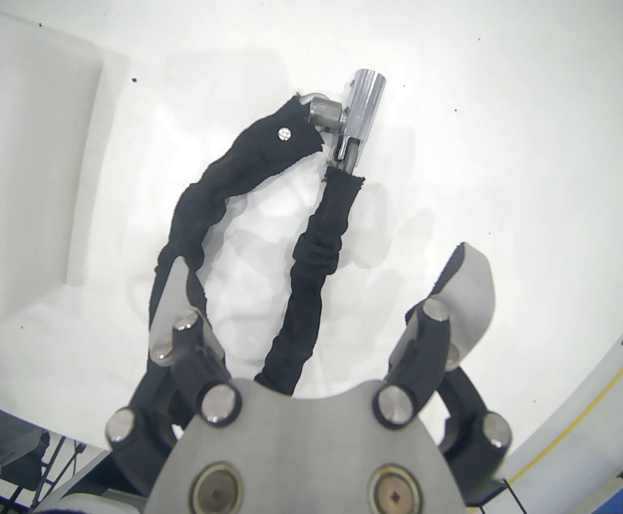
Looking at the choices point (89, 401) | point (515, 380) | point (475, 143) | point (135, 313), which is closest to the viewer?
point (475, 143)

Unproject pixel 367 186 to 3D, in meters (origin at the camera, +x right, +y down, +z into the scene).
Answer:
(0.039, -0.041, 0.156)

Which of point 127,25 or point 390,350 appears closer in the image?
point 127,25

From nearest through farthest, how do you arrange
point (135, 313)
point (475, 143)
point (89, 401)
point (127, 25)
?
point (127, 25) < point (475, 143) < point (135, 313) < point (89, 401)

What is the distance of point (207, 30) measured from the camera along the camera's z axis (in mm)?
120

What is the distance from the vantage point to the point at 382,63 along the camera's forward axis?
0.132 metres

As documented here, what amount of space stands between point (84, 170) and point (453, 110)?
0.235 meters

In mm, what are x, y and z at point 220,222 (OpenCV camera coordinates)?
(-59, -16, 153)

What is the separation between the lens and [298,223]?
0.156 m

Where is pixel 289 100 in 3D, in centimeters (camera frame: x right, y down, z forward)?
(-1.1, -8.2, 12.8)

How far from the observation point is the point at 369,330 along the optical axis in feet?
0.635

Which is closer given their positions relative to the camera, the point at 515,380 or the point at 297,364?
the point at 297,364

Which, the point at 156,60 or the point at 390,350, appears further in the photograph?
the point at 390,350

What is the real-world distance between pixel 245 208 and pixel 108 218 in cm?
9.0

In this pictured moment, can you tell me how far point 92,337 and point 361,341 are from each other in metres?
0.219

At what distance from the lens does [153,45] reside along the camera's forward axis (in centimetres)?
12.0

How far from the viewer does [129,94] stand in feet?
0.414

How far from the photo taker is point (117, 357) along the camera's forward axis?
18.3cm

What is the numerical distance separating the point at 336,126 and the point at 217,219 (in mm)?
88

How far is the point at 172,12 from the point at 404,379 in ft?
0.659

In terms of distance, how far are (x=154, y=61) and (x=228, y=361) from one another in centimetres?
21.0

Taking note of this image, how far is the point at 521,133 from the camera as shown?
150 millimetres

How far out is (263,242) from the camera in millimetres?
159
